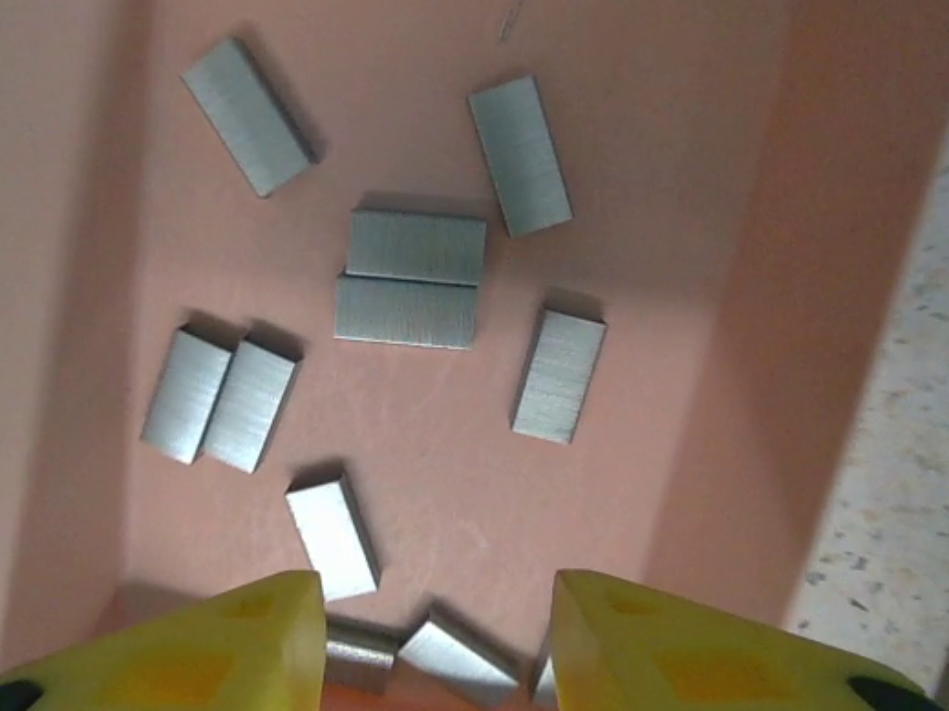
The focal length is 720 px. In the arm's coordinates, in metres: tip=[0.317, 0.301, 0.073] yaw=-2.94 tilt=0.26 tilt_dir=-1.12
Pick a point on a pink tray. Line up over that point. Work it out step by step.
Pink tray: pixel (754, 262)
Going straight down, the gripper lands at: (453, 450)
Offset right in the image ≈ 0.058 m
Offset up in the image ≈ 0.038 m
Image right, in the arm's axes = (cos(yaw), sin(yaw)) = (cos(-2.94), sin(-2.94)) = (-0.980, -0.200)
Image up, in the arm's axes = (-sin(yaw), cos(yaw)) = (0.200, -0.980)
Move = offset right × image right + offset up × image up = 0.058 × (-0.980, -0.200) + 0.038 × (0.200, -0.980) = (-0.049, -0.049) m
Goal = tip + move = (0.317, 0.301) + (-0.049, -0.049) = (0.268, 0.252) m
Distance to move = √((-0.049)² + (-0.049)²) = 0.069 m
Lined up to begin with (within 0.02 m)? 0.069 ≥ 0.02, so no
